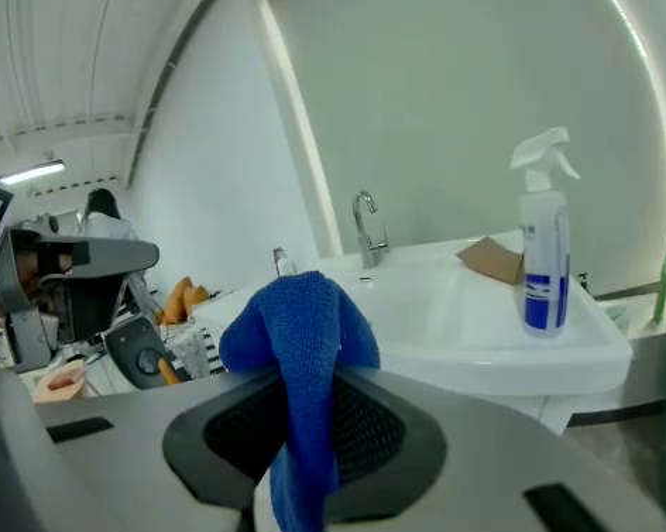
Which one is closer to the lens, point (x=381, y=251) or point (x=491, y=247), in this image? point (x=491, y=247)
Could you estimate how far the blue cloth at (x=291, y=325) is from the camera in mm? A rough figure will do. 89
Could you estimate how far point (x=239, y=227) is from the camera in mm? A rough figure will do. 1206
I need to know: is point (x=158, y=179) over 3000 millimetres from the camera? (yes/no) No.
